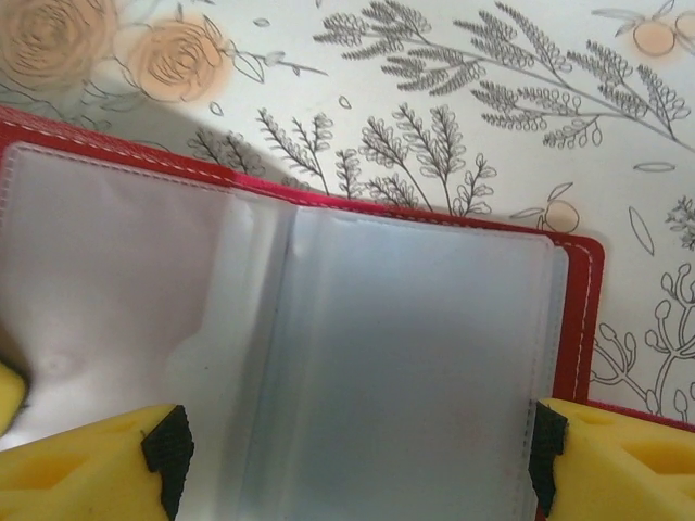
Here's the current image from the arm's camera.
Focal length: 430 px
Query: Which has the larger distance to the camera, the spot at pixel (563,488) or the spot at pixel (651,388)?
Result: the spot at pixel (651,388)
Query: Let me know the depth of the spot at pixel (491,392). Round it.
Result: 10 cm, roughly.
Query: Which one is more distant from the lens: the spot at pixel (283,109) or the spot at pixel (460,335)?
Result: It's the spot at pixel (283,109).
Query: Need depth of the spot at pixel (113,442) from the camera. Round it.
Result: 7 cm or so.
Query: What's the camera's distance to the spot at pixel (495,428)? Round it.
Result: Maybe 10 cm.
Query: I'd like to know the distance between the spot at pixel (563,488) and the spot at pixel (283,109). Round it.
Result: Estimated: 11 cm.
